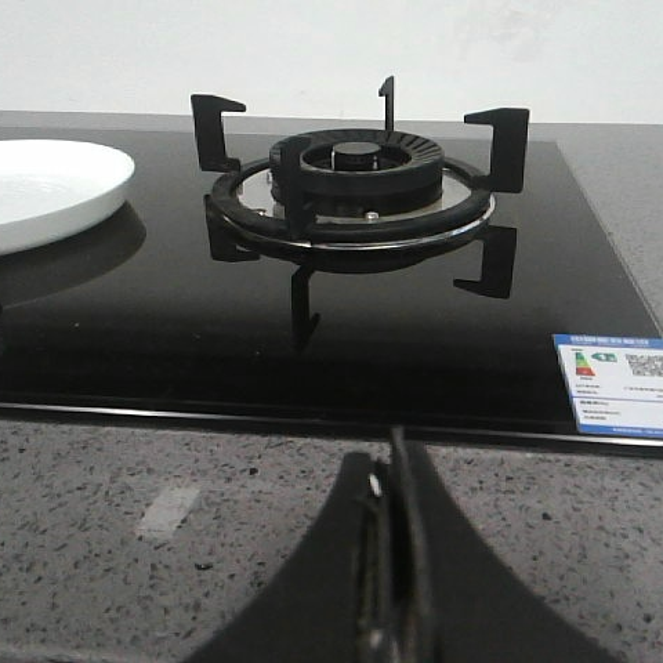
how far is the blue label at x=633, y=387 in front of gripper along the direction its pointing
Options: 8.0 inches | 12.8 inches | 5.0 inches | 20.5 inches
Answer:
5.0 inches
does the gripper's pointing line pass within 2 inches of the blue label at x=633, y=387
Options: Yes | No
Answer:
No
